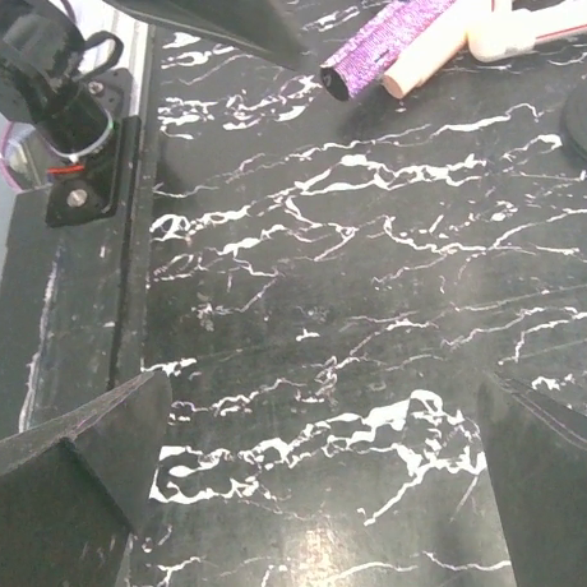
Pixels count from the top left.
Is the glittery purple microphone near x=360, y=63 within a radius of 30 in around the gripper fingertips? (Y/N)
Y.
